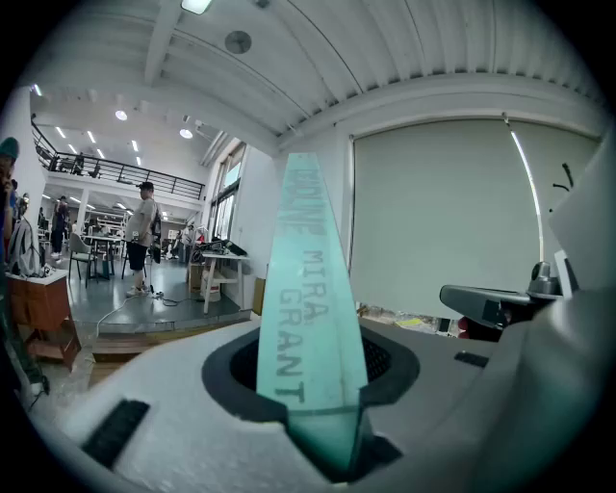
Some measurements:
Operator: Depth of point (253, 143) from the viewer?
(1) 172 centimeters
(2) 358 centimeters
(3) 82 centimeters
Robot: 1
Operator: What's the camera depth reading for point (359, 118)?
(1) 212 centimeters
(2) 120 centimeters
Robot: 2
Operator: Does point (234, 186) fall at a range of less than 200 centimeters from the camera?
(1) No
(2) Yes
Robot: 1
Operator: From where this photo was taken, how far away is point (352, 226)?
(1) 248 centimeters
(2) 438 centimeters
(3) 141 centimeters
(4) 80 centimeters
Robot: 3
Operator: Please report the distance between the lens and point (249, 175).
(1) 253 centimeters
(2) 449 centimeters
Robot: 1
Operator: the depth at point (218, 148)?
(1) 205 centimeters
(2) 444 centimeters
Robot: 2
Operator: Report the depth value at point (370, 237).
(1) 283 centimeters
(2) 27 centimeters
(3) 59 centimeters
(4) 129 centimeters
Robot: 4
